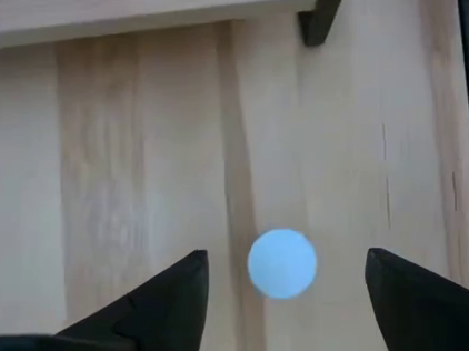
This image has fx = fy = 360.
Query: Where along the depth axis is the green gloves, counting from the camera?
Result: I'd need a view that shows the green gloves, and this one doesn't.
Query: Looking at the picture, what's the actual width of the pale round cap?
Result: Roughly 2.6 cm.
